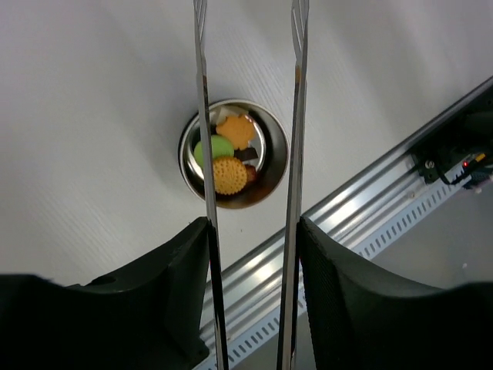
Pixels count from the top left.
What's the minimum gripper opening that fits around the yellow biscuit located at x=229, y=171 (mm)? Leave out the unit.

37

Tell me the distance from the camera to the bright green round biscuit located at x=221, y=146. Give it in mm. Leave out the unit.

336

